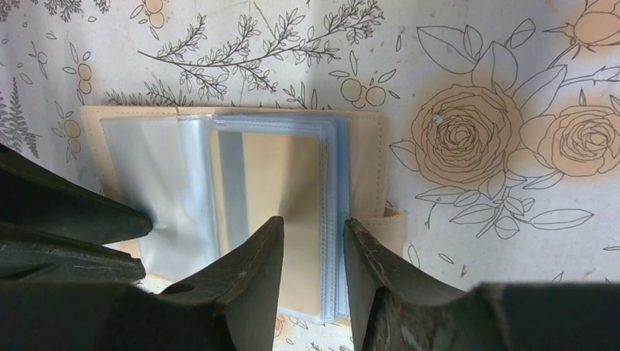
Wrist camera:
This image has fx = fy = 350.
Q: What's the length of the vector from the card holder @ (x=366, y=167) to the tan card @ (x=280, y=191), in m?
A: 0.040 m
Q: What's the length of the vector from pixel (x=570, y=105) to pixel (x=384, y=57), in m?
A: 0.069 m
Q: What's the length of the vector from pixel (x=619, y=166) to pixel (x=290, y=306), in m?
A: 0.147 m
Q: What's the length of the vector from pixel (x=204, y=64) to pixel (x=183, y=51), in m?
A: 0.013 m
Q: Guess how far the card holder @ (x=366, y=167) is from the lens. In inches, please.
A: 5.9 in
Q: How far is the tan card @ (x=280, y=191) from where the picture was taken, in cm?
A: 15.8 cm
